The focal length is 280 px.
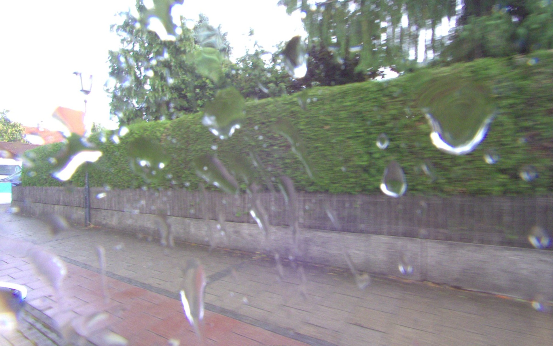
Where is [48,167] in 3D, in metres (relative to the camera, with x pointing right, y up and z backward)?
(-7.89, 0.36, -9.77)

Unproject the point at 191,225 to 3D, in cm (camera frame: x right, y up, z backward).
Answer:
(-170, -92, -567)

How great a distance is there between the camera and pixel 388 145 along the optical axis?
12.0 ft

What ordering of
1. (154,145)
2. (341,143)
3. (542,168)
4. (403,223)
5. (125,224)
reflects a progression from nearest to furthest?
(542,168)
(403,223)
(341,143)
(154,145)
(125,224)

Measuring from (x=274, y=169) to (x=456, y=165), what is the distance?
248 cm

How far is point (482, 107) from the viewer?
122 inches

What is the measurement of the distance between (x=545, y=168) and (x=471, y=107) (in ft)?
3.00

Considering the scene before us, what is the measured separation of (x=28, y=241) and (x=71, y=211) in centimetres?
276

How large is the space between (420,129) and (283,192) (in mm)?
2132

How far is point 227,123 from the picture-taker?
5.12 meters

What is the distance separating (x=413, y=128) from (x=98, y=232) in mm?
7384

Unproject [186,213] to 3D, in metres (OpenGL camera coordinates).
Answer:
(-1.86, -0.70, -5.83)

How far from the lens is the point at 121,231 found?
23.1 feet

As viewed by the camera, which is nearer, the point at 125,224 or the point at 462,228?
the point at 462,228

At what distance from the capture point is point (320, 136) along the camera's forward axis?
13.6 ft

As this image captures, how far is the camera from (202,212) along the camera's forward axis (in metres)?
5.62

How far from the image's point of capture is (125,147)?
6921mm

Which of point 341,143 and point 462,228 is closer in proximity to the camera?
point 462,228

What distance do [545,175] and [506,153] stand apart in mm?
384

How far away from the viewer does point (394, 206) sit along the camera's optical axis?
3.67 meters

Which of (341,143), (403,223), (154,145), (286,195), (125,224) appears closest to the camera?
(403,223)

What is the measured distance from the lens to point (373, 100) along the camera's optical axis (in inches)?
147

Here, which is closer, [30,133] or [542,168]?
[542,168]
